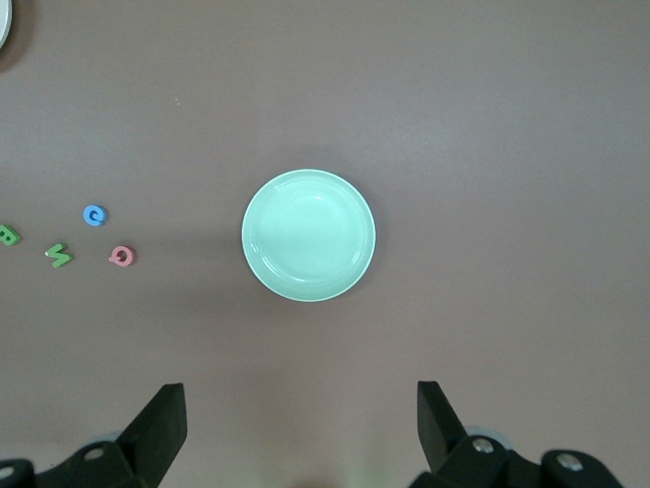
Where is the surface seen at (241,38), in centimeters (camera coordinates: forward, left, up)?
(56.3, 12.4, 29.9)

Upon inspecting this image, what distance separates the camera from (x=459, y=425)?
0.115 m

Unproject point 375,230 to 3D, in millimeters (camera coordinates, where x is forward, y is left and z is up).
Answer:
(577, -70, 22)

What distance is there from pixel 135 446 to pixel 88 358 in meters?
0.656

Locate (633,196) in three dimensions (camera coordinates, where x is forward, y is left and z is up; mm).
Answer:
(580, -456, 73)

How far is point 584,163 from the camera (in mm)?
574

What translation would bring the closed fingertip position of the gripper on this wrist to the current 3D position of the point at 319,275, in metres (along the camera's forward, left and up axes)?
(0.448, 0.001, 0.014)

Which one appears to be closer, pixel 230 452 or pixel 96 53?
pixel 96 53

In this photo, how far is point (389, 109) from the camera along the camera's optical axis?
57.2 centimetres

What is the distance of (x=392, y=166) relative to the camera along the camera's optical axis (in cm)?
58.5

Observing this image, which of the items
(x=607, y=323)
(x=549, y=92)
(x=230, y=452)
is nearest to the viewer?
(x=549, y=92)

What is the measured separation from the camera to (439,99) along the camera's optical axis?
56.7 cm

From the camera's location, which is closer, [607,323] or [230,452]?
[607,323]

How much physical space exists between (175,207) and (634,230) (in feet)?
2.298

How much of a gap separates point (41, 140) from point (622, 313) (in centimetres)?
94.0

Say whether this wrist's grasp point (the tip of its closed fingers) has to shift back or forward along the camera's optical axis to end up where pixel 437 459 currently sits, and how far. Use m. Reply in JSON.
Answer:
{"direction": "back", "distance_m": 0.039}

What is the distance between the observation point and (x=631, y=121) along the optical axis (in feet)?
1.845

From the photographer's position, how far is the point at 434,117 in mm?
572

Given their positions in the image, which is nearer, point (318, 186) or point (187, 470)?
point (318, 186)

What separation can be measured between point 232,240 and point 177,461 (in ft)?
1.338

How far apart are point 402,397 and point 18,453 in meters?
0.682

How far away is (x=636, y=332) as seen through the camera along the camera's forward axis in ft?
2.014

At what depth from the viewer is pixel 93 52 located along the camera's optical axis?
57.2 cm

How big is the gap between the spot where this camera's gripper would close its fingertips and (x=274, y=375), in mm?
514

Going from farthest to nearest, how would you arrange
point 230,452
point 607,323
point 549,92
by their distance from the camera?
1. point 230,452
2. point 607,323
3. point 549,92

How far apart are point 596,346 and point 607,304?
7.0 cm

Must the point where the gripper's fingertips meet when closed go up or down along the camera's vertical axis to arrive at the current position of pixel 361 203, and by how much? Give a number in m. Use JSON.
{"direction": "up", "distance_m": 0.121}
